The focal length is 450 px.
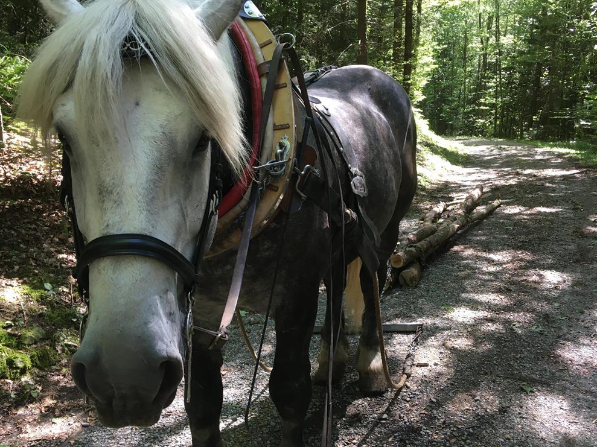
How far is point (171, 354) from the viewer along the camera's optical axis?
3.50 ft

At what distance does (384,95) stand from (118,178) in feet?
10.2

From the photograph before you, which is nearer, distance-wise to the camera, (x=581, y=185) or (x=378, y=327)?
(x=378, y=327)

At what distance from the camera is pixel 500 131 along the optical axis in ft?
119

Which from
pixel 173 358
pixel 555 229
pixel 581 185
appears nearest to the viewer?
pixel 173 358

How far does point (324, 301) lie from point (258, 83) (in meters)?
3.29

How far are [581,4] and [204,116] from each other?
27.4 meters

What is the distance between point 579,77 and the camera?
26.0 meters

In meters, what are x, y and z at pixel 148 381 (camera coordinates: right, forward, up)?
(-0.35, 1.05, -0.37)

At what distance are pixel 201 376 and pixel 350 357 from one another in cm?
196

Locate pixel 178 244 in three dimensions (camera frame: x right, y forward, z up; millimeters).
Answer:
(-321, 1210, -57)

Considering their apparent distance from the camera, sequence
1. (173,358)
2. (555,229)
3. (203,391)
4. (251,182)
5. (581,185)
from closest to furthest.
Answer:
(173,358), (251,182), (203,391), (555,229), (581,185)

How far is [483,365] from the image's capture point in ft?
11.4

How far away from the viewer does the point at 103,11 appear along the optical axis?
1286mm

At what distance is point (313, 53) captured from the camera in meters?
12.3

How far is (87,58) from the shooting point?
117cm

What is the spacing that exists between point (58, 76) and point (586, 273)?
5749 mm

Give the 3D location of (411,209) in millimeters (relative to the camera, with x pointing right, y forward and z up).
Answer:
(2222, 8728, 272)

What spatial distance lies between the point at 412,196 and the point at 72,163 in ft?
11.2

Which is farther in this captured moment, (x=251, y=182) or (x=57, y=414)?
(x=57, y=414)

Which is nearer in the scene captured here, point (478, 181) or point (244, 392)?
point (244, 392)

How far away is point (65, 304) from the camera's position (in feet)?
13.5

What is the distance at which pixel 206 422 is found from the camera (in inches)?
87.6
